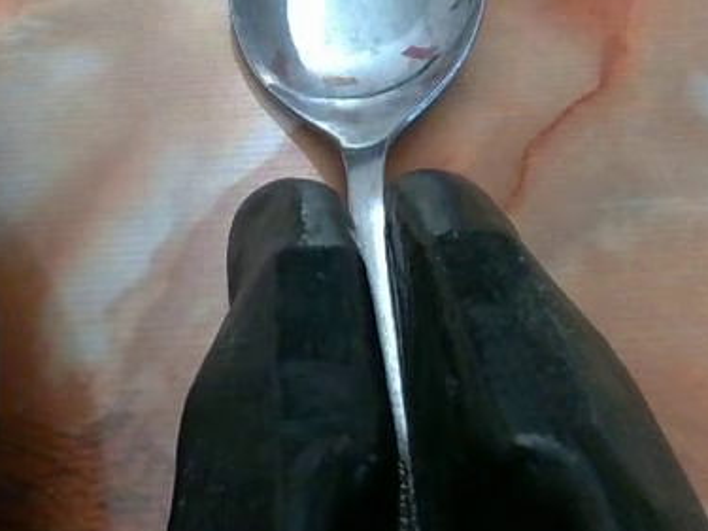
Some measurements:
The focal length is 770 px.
nearest pick (the spot at pixel <227, 329>, the spot at pixel <53, 282>) - The spot at pixel <227, 329>.
the spot at pixel <48, 10> depth from viewpoint - 12.5 cm.
the spot at pixel <184, 51> camera distance - 12.3 cm.
the spot at pixel <399, 34> depth - 12.6 cm.
the spot at pixel <476, 191> depth from viewpoint - 10.6 cm.
